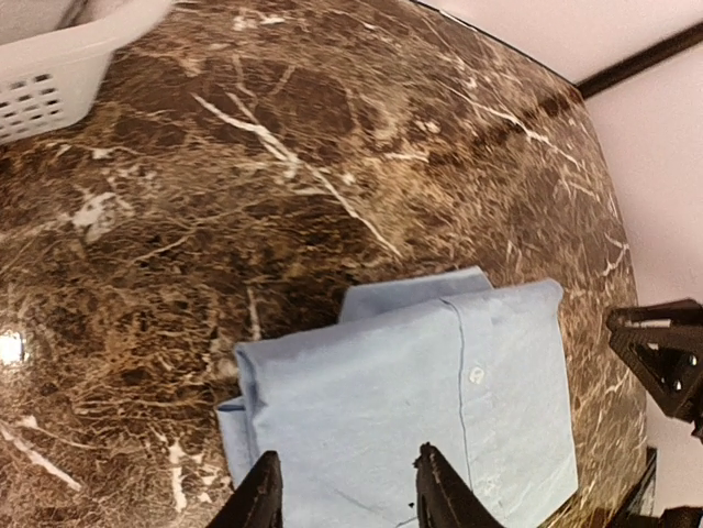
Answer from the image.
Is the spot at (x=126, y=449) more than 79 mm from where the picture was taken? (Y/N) Y.
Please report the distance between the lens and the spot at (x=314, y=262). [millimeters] About 223 mm from the camera.
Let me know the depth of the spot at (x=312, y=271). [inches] That's 8.7 in.
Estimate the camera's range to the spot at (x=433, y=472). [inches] Estimated at 3.0 in.
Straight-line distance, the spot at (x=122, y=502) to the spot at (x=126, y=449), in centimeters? Somewhere around 3.0 cm.
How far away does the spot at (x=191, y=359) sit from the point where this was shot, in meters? 0.178 m, roughly.
